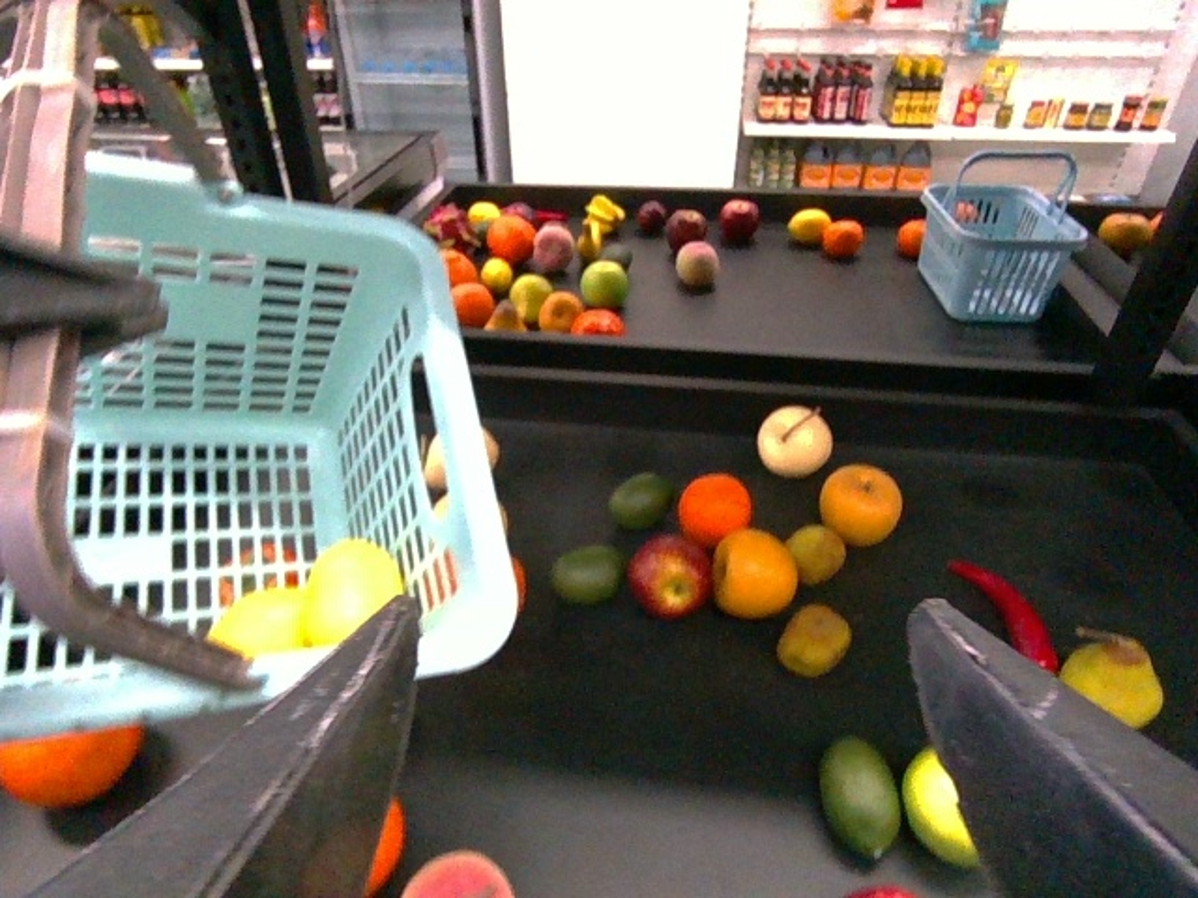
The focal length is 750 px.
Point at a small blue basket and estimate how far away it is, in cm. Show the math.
Pixel: (1002, 246)
Opposite edges: (926, 235), (1087, 239)
Size in the image = √((1087 - 926)² + (239 - 235)²) = 161 px
Physical size ≈ 27.8 cm
Depth = focal length · physical size / size in the image = 750 · 27.8 / 161 = 129.5 cm
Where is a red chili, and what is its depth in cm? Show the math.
Pixel: (1006, 603)
Opposite edges: (969, 562), (1058, 667)
Size in the image = √((1058 - 969)² + (667 - 562)²) = 138 px
Physical size ≈ 14.1 cm
Depth = focal length · physical size / size in the image = 750 · 14.1 / 138 = 76.6 cm
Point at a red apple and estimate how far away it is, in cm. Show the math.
Pixel: (669, 575)
Opposite edges: (640, 601), (705, 550)
Size in the image = √((705 - 640)² + (601 - 550)²) = 83 px
Physical size ≈ 8.0 cm
Depth = focal length · physical size / size in the image = 750 · 8.0 / 83 = 72.3 cm
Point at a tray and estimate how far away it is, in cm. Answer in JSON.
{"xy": [618, 751], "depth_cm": 62.0}
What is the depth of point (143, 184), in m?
0.394
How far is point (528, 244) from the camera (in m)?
1.519
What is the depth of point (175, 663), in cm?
25.3
